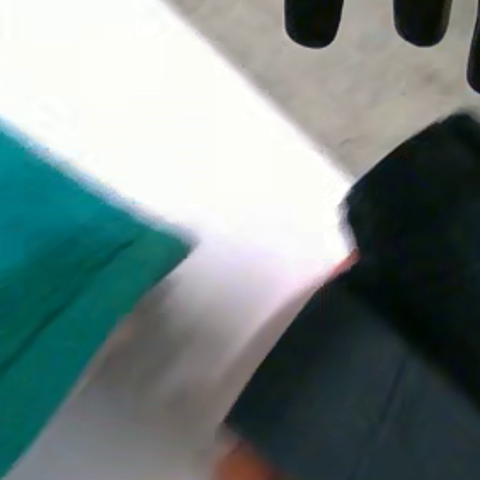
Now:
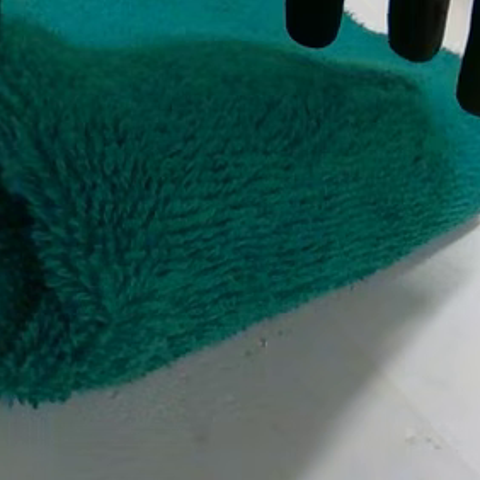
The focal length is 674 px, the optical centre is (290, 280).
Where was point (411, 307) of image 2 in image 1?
out of view
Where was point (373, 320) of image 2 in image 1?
out of view
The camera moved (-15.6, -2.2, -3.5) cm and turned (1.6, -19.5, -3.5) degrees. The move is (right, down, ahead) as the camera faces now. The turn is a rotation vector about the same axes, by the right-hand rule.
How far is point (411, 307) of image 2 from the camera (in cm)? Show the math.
Same point in image 1: out of view, so can't triangulate
Depth ≈ 19.9 cm
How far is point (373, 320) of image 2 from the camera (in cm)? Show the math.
Same point in image 1: out of view, so can't triangulate
Depth ≈ 18.5 cm
